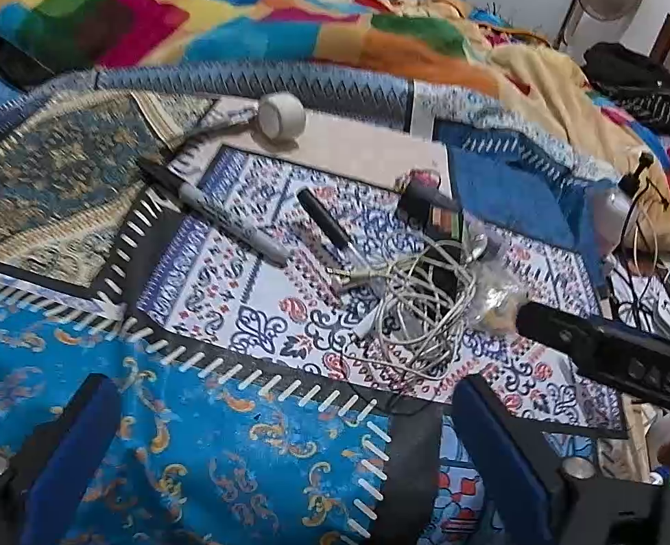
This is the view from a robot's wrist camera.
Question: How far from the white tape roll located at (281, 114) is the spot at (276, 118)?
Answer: 0.5 cm.

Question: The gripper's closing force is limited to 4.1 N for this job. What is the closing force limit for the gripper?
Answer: 4.1 N

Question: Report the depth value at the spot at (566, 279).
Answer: 30.4 cm.

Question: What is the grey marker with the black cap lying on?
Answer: The patterned cloth

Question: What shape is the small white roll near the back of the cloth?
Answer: It is a short, round cylinder.

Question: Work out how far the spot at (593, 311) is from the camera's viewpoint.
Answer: 28.7 cm.

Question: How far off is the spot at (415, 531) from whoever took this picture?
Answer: 17.1 cm.

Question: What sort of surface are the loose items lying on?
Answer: A patterned patchwork cloth

